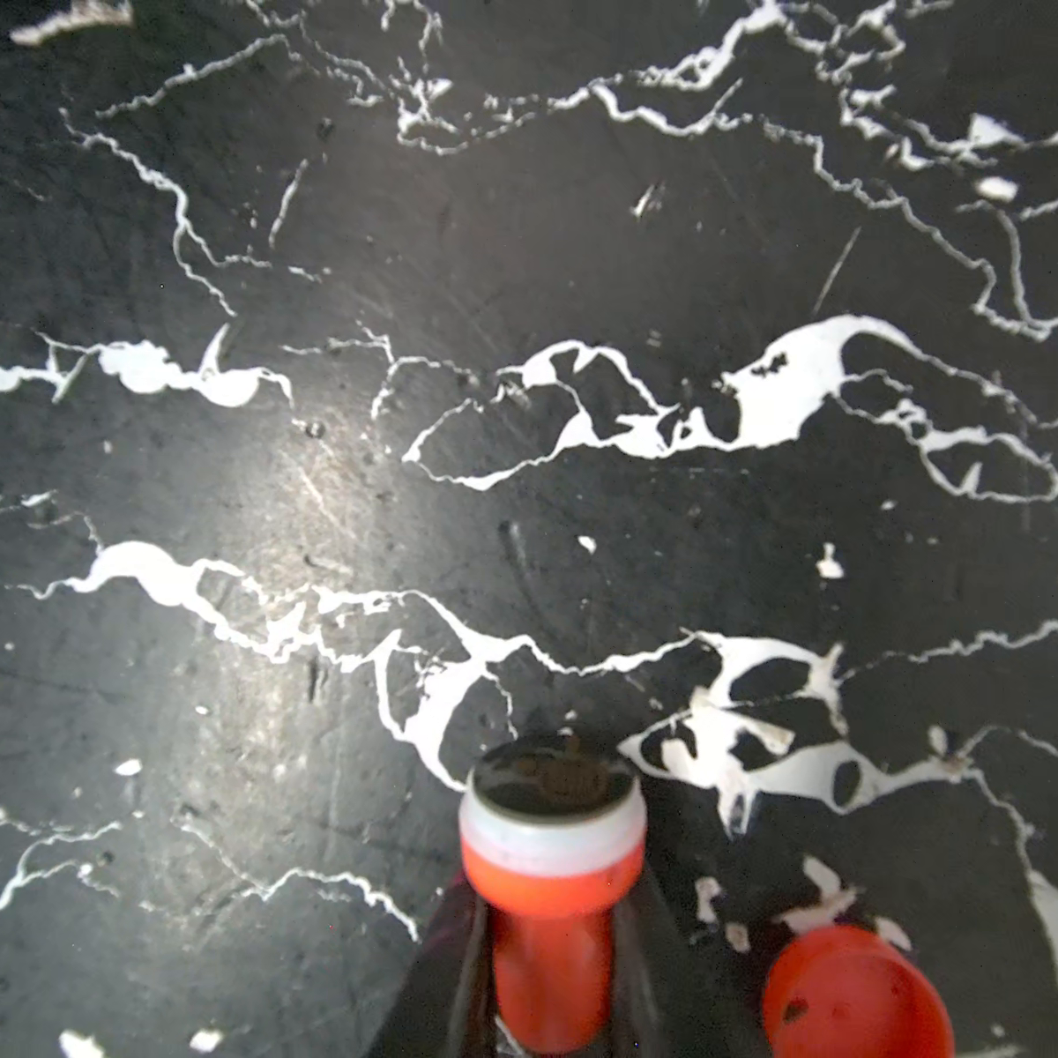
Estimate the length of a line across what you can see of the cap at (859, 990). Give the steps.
True span ~ 2.6 cm
Edges: (764, 990), (935, 990)
Span in the image = 935 - 764 = 171 px
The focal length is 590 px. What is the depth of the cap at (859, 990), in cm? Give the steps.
Distance = focal length * true span / span in the image = 590 * 2.6 / 171 = 9.0 cm
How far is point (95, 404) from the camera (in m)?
0.101
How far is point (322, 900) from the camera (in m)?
0.096
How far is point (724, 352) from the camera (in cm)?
10.1
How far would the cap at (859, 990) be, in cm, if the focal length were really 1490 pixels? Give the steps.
Distance = focal length * true span / span in the image = 1490 * 2.6 / 171 = 22.7 cm
